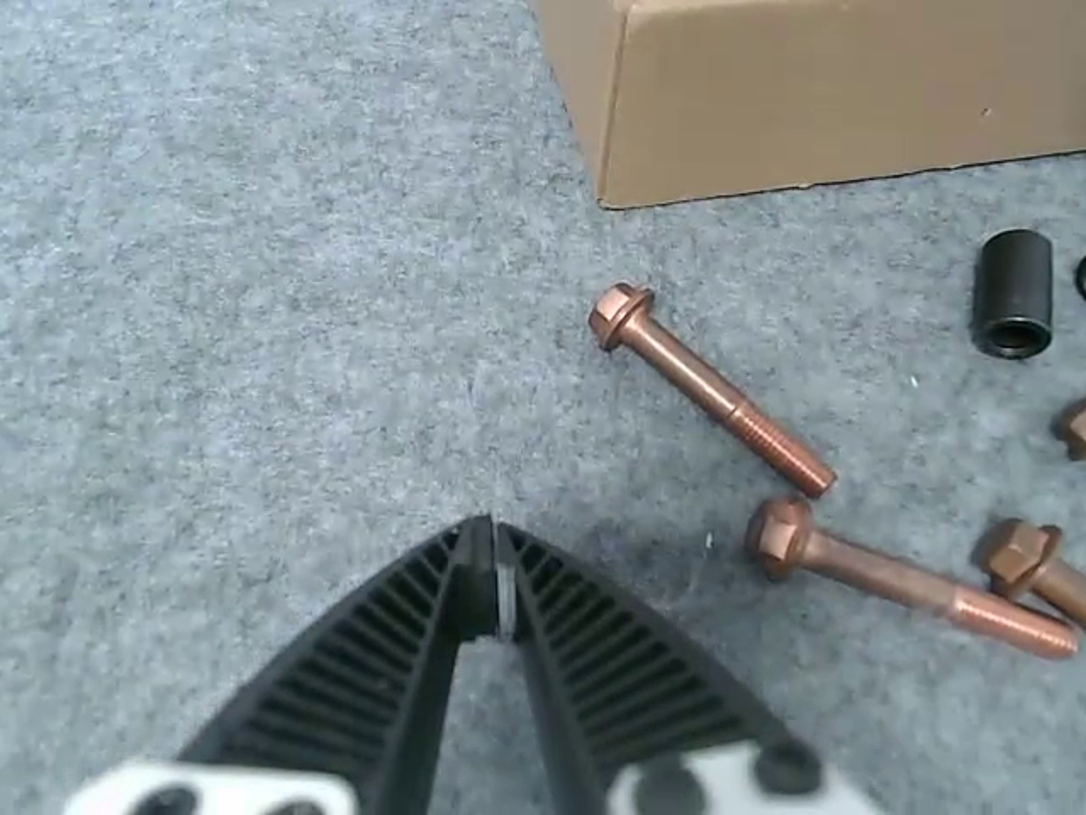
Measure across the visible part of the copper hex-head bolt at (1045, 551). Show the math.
Actual size ≈ 1.6 cm
Edges: (1031, 590), (1055, 526)
Apparent size = √((1055 − 1031)² + (590 − 526)²) = 68 px
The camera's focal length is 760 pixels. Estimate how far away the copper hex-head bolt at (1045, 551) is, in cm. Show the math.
Distance = focal length × actual size / apparent size = 760 × 1.6 / 68 = 17.9 cm
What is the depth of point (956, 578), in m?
0.19
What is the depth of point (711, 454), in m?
0.20
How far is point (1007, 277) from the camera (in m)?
0.21
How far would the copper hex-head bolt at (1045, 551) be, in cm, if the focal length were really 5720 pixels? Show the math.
Distance = focal length × actual size / apparent size = 5720 × 1.6 / 68 = 134.6 cm
